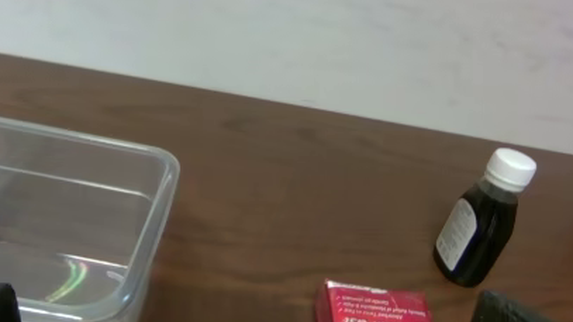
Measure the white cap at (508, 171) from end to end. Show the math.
Actual span: about 2.9 cm
Edge pixels: (501, 188), (518, 152)
Span in the image = sqrt((518 - 501)^2 + (188 - 152)^2) = 40 px
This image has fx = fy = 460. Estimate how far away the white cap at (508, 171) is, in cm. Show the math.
Distance from the camera = focal length * actual span / span in the image = 460 * 2.9 / 40 = 33.4 cm
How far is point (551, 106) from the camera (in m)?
0.608
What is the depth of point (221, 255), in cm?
35.0
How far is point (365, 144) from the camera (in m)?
0.554
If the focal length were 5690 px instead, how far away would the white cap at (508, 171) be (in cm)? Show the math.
Distance from the camera = focal length * actual span / span in the image = 5690 * 2.9 / 40 = 412.5 cm
